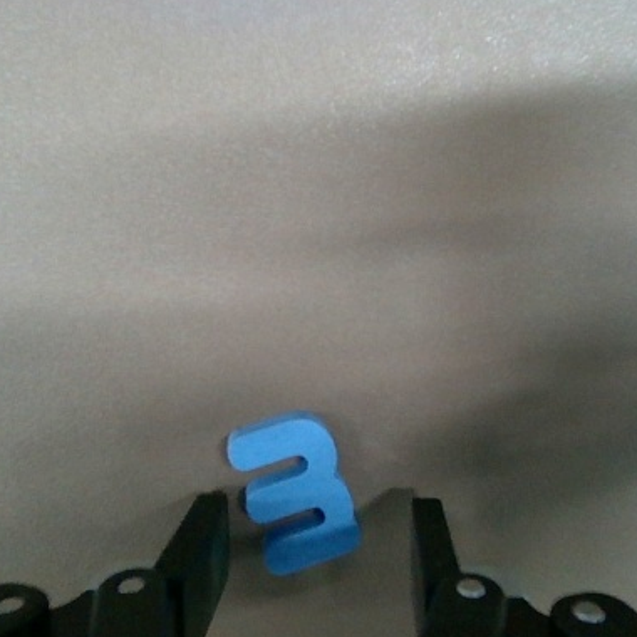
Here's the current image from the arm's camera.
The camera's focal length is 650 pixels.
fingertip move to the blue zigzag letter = Left 0 cm, then up 2 cm, then back 1 cm
